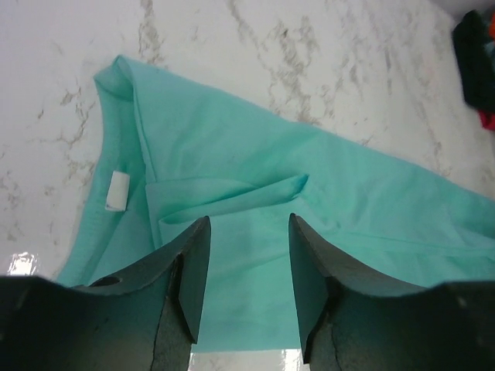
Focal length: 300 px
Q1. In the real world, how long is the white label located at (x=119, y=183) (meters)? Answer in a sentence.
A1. Measured along its longest side, the white label located at (x=119, y=183) is about 0.029 m.

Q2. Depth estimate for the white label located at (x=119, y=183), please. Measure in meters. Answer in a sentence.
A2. The estimated depth of the white label located at (x=119, y=183) from the camera is 0.220 m.

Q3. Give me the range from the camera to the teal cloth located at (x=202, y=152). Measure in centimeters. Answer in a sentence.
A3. Measured from the camera, the teal cloth located at (x=202, y=152) is 23.7 cm away.

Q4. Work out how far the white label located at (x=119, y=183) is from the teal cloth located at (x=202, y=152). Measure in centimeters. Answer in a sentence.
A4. The white label located at (x=119, y=183) and the teal cloth located at (x=202, y=152) sit about 6.5 cm from each other.

